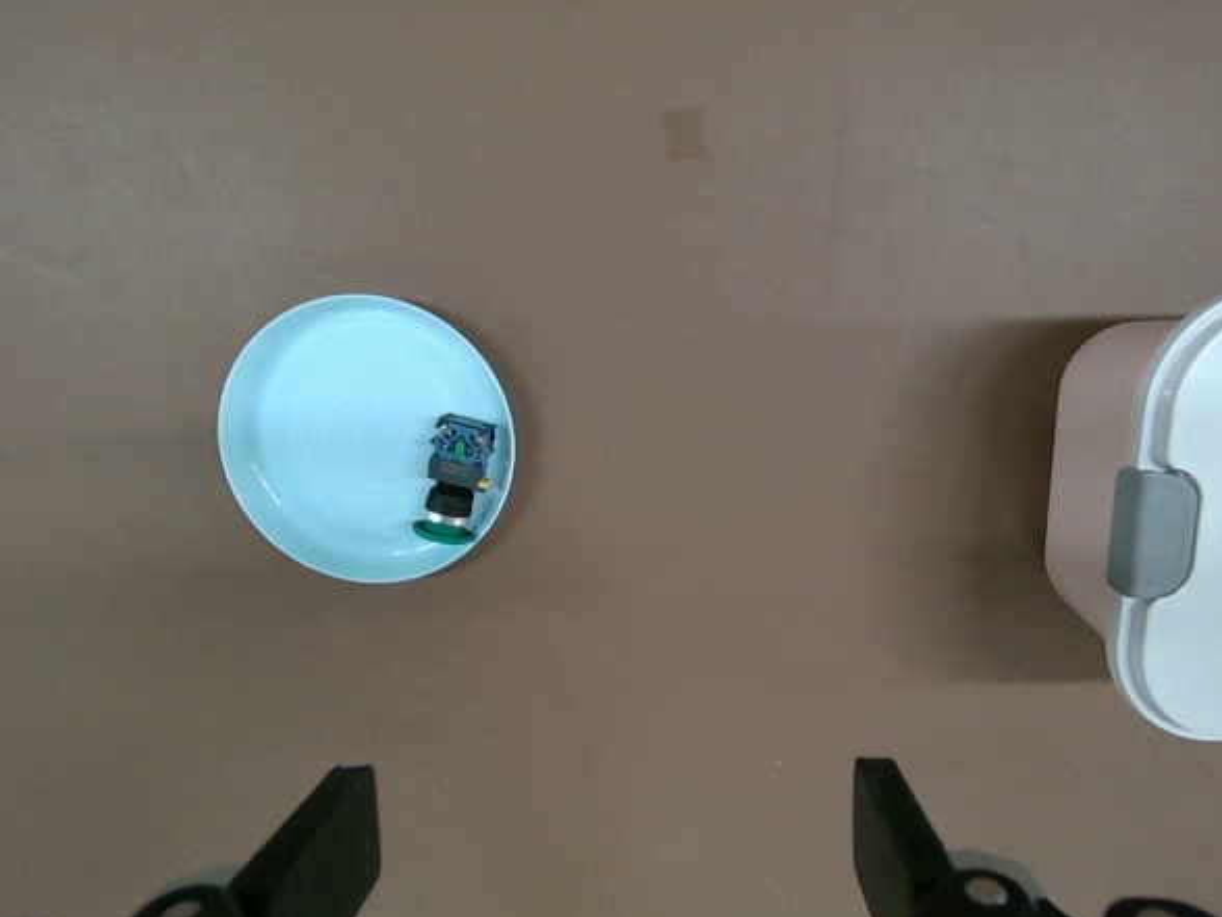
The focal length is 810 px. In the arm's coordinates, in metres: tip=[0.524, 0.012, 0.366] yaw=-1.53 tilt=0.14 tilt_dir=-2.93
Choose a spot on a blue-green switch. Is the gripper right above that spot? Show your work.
Blue-green switch: at (460, 473)
Going straight down, the gripper lands at: (641, 435)
Offset right in the picture ≈ -0.113 m
Offset up in the picture ≈ -0.015 m
Picture right, in the arm's axes = (cos(yaw), sin(yaw)) = (cos(-1.53), sin(-1.53)) = (0.041, -0.999)
Picture up, in the arm's axes = (-sin(yaw), cos(yaw)) = (0.999, 0.041)
Move = offset right × picture right + offset up × picture up = -0.113 × (0.041, -0.999) + (-0.015) × (0.999, 0.041) = (-0.020, 0.112) m
Goal = tip + move = (0.524, 0.012) + (-0.020, 0.112) = (0.504, 0.124) m
Length of the move = √((-0.020)² + 0.112²) = 0.114 m
Lined up (within 0.02 m)? 0.114 ≥ 0.02, so no
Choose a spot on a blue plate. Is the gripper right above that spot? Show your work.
Blue plate: at (312, 454)
Going straight down, the gripper lands at: (641, 435)
Offset right in the picture ≈ -0.214 m
Offset up in the picture ≈ -0.007 m
Picture right, in the arm's axes = (cos(yaw), sin(yaw)) = (cos(-1.53), sin(-1.53)) = (0.041, -0.999)
Picture up, in the arm's axes = (-sin(yaw), cos(yaw)) = (0.999, 0.041)
Move = offset right × picture right + offset up × picture up = -0.214 × (0.041, -0.999) + (-0.007) × (0.999, 0.041) = (-0.016, 0.213) m
Goal = tip + move = (0.524, 0.012) + (-0.016, 0.213) = (0.508, 0.225) m
Length of the move = √((-0.016)² + 0.213²) = 0.214 m
Lined up (within 0.02 m)? 0.214 ≥ 0.02, so no
